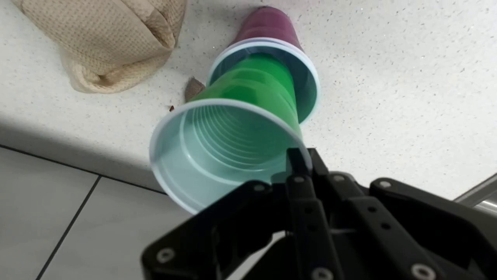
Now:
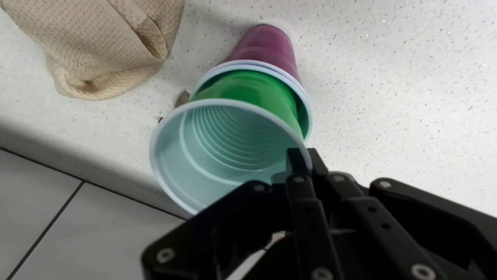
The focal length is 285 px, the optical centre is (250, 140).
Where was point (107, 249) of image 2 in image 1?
[130, 237]
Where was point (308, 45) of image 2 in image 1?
[307, 23]
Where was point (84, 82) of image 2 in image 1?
[99, 77]
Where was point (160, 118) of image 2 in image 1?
[171, 107]
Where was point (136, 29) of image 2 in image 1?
[145, 22]
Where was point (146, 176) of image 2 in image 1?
hidden
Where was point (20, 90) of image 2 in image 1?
[35, 92]
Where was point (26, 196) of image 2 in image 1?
[49, 193]
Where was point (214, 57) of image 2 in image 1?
[219, 43]
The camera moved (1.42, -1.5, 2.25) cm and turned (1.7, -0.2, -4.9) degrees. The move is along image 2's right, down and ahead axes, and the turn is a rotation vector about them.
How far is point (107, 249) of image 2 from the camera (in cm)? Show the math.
Same point in image 1: (130, 237)
Lens distortion: small
Corrected for the turn = (130, 237) rotated by (-1.7, 0.2, 4.9) degrees = (122, 236)
Shift in x = 122 − 107 = 15 px
Pixels from centre = 122 − 250 = -128 px
Depth = (focal length × move right − pixels from centre × move ahead) ÷ shift = (285 × 1.42 − (-128) × 2.25) ÷ 15 = (404.7 − (-288)) ÷ 15 = 692.7 ÷ 15 = 46.2 cm
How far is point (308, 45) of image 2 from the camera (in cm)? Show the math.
Same point in image 1: (307, 23)
Lens distortion: small
Corrected for the turn = (307, 23) rotated by (-1.7, 0.2, 4.9) degrees = (317, 38)
Shift in x = 317 − 308 = 9 px, too small to triangulate
Estimated depth ≈ 29.3 cm
